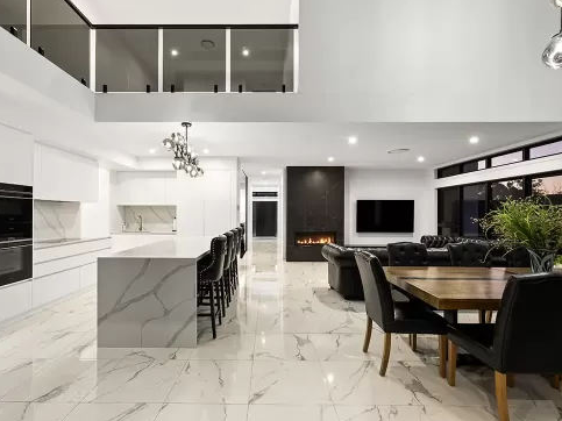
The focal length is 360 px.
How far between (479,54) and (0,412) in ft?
20.6

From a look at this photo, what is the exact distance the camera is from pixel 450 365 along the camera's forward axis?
282 centimetres

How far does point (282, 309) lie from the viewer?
15.8 ft

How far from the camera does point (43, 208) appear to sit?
19.2 feet

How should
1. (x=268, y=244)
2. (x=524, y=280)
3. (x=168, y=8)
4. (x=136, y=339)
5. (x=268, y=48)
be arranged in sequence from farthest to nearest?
(x=268, y=244) > (x=168, y=8) > (x=268, y=48) > (x=136, y=339) > (x=524, y=280)

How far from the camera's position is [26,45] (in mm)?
3466

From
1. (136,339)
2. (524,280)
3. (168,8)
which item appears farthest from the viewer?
(168,8)

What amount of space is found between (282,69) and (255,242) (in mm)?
10700

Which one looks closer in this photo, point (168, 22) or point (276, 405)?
point (276, 405)

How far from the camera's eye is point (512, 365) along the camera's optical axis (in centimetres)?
224

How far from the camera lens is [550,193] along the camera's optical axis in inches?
245

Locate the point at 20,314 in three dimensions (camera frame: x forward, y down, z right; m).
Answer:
(4.26, 1.28, -3.20)

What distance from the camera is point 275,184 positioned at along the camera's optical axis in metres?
15.0

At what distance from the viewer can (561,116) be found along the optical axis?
507 centimetres

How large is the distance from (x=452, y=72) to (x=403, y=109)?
80 cm

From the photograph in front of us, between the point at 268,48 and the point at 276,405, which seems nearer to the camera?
the point at 276,405

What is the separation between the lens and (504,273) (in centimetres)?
359

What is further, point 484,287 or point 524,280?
point 484,287

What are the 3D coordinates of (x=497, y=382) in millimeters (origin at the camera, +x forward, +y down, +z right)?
(2303, 1053, 1322)

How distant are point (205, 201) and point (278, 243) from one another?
681 centimetres

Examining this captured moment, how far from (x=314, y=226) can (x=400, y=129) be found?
4.61 metres

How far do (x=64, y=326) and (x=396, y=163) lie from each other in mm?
7828

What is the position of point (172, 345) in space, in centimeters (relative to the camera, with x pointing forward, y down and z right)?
(343, 130, -105)
